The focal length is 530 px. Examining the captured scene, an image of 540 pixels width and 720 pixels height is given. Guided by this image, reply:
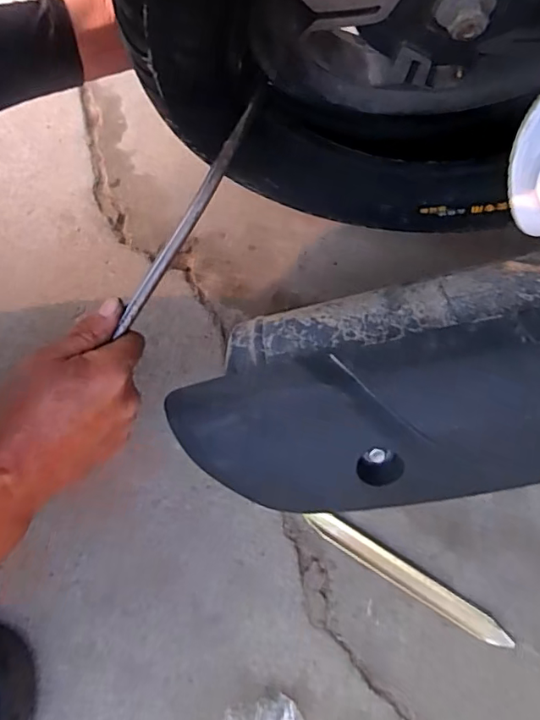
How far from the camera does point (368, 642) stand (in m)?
0.476

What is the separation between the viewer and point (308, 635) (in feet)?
1.552

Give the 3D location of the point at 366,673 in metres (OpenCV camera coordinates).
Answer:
(0.078, 0.241, 0.474)

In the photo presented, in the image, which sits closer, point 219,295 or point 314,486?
point 314,486

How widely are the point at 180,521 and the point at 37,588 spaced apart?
124 mm

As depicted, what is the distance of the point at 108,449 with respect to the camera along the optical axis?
1.191 ft

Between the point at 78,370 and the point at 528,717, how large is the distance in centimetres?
43.8

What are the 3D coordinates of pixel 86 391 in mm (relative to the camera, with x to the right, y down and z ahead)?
(-111, 15, 329)

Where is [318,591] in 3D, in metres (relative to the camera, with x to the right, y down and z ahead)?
(0.040, 0.184, 0.479)

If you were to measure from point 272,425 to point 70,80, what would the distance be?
0.292m

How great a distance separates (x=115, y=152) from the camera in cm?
51.0

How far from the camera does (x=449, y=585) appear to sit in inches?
18.80

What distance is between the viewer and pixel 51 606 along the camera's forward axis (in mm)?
474

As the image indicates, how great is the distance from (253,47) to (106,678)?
0.489 m

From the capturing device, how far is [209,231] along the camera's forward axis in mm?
505

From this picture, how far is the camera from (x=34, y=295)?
1.638ft

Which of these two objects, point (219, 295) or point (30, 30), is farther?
point (219, 295)

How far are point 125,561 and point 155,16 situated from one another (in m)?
0.415

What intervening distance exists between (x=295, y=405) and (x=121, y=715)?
1.013 ft

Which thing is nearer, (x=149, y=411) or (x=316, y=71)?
(x=316, y=71)

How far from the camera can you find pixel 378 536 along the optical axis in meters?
0.482
